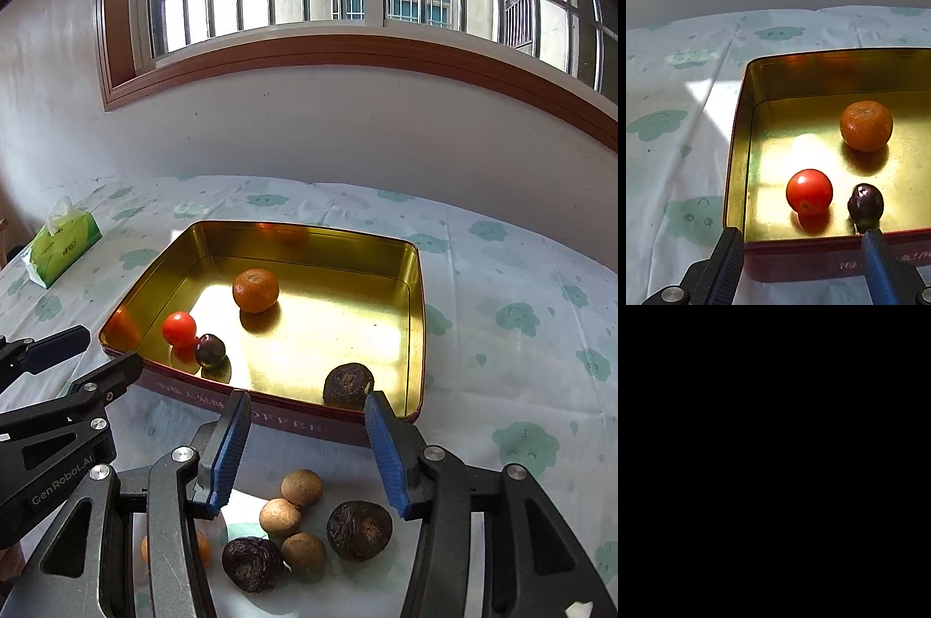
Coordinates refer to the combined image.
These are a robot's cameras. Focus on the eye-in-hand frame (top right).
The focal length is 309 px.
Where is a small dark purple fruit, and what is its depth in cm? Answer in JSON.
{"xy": [865, 200], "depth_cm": 18.7}
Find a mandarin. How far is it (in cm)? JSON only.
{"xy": [866, 125], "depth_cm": 22.4}
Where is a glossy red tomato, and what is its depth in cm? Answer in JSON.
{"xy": [810, 192], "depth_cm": 19.1}
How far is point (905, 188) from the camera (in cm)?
21.8
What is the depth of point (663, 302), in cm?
7.0
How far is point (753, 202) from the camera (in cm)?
21.8
